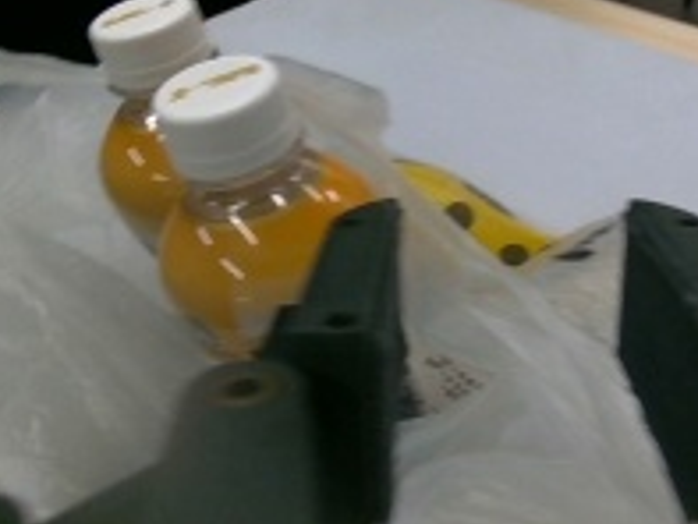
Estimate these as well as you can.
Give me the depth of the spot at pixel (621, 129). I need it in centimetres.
40.3 centimetres
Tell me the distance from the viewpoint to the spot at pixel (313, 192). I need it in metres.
0.183 metres
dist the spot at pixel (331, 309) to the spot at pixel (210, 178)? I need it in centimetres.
10.4 centimetres
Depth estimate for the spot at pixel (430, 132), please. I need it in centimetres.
44.1 centimetres
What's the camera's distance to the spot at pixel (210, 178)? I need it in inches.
7.0 inches
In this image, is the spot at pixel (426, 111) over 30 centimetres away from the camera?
yes
